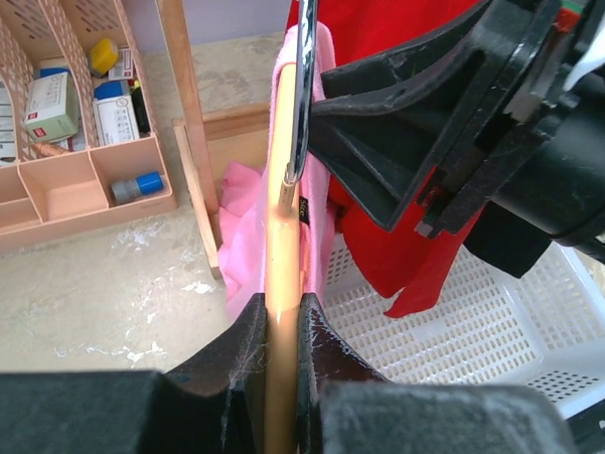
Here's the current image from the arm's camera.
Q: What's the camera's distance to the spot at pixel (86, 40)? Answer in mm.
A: 625 millimeters
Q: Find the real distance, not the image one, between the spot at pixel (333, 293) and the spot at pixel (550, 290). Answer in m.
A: 0.282 meters
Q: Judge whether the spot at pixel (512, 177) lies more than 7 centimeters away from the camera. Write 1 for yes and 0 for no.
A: 1
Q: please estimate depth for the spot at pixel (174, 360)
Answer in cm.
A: 47.9 centimeters
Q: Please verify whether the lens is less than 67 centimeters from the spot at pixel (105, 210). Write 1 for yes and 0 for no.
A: 1
